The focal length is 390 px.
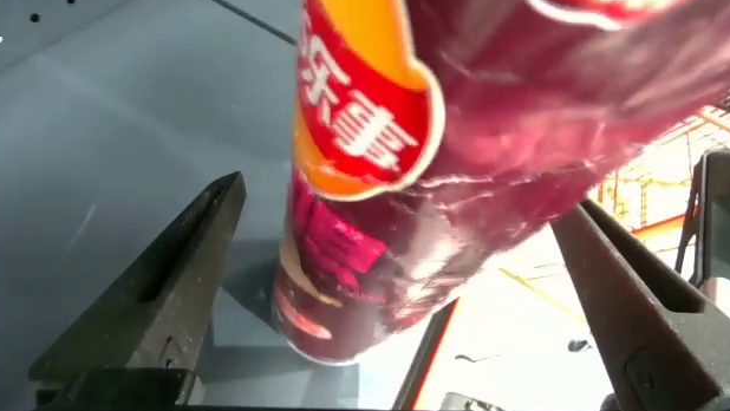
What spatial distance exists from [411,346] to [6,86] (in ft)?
0.888

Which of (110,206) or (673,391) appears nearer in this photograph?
(673,391)

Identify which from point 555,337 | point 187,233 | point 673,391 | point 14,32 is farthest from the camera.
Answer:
point 555,337

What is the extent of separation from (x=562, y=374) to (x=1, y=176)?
48.14 inches

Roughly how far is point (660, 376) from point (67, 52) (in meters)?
0.324

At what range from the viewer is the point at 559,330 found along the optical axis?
110.1 cm

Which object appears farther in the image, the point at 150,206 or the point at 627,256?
the point at 150,206

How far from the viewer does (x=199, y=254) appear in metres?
0.093

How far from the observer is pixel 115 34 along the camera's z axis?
0.257 metres

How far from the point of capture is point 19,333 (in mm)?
162

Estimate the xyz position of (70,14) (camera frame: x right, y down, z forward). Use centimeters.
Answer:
(-18.9, -12.2, 24.6)

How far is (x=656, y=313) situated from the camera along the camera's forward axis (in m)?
0.077

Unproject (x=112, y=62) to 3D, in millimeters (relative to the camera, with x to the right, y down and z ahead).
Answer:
(-161, -92, 246)

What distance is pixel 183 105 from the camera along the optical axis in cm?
24.2

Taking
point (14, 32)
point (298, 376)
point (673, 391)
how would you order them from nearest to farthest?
point (673, 391)
point (298, 376)
point (14, 32)

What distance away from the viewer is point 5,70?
225mm

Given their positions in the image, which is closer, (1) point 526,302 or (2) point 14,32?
(2) point 14,32

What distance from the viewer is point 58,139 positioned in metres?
0.211

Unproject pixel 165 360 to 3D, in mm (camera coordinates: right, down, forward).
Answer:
(-41, 32, 78)

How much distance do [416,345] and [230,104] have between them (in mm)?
187

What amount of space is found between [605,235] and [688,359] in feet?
0.109

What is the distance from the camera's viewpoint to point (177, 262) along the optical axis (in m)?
0.088

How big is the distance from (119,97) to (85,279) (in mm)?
116
